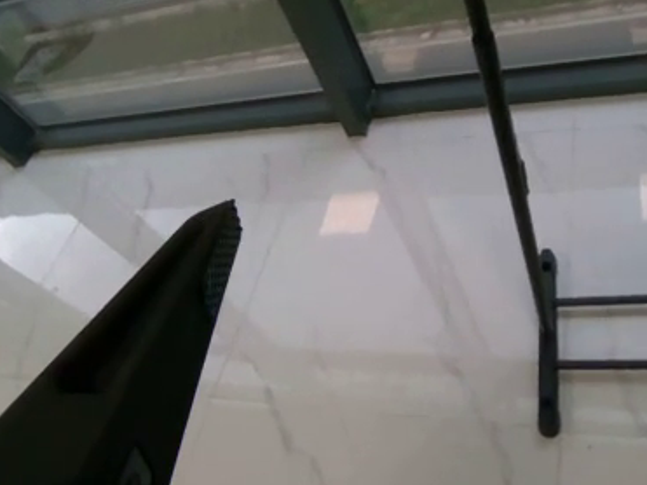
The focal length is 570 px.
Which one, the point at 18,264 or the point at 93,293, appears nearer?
the point at 93,293

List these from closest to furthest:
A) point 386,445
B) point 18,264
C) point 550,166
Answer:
point 386,445, point 550,166, point 18,264

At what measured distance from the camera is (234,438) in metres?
1.279

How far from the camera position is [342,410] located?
121.4cm

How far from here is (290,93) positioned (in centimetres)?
186.1

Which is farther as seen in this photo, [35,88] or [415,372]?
[35,88]

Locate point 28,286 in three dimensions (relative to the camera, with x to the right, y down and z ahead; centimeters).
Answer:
(-89.1, 13.7, 188.0)

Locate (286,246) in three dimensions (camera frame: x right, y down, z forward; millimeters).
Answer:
(-94, 14, 1554)

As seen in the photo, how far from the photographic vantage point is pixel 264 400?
1308 mm

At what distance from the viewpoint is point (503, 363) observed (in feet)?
3.714

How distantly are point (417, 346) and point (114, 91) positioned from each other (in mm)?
1486

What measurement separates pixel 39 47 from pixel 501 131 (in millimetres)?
1851

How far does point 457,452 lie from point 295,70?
1.225 metres

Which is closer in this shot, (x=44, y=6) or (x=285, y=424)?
(x=285, y=424)

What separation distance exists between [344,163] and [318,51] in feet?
1.059

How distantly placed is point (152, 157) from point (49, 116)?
569mm

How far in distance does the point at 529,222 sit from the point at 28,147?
215.2 centimetres

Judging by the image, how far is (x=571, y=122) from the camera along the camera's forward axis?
1424 mm

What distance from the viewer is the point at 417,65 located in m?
1.631

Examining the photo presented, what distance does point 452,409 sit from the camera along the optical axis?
112.0 centimetres

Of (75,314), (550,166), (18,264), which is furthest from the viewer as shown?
(18,264)

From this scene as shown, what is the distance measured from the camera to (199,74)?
1.916 meters

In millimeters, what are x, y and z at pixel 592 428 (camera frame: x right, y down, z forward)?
(495, 346, 992)
